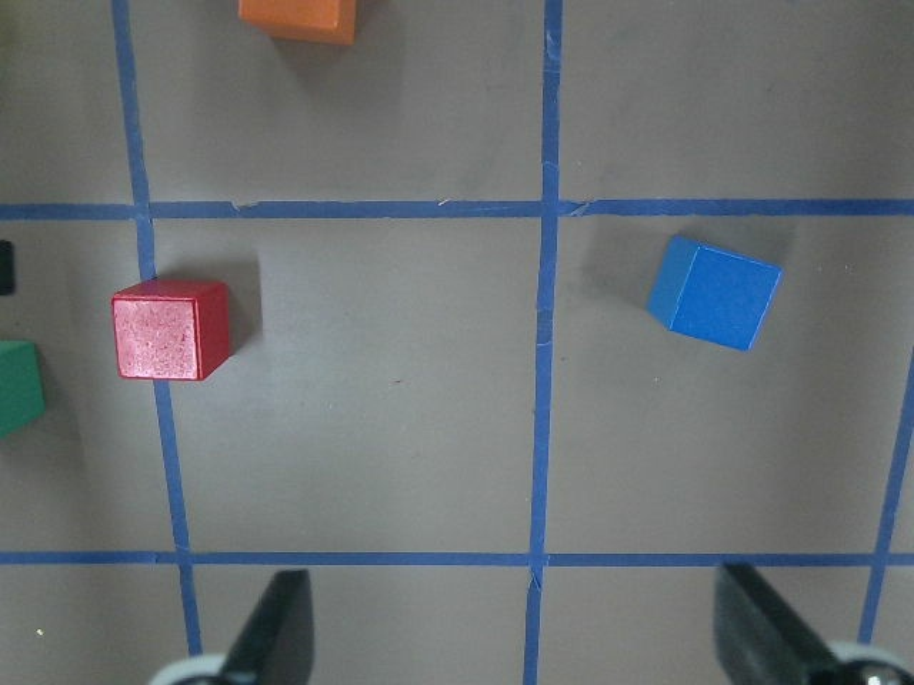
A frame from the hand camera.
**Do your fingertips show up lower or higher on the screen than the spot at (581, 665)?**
higher

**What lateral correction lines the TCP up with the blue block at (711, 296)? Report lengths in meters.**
right: 0.123

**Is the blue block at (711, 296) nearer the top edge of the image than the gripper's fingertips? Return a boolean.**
true

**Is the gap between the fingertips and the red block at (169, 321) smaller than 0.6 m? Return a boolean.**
true

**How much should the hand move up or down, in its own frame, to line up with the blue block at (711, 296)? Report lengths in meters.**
up: 0.060

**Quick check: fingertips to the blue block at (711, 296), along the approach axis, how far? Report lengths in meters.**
0.206

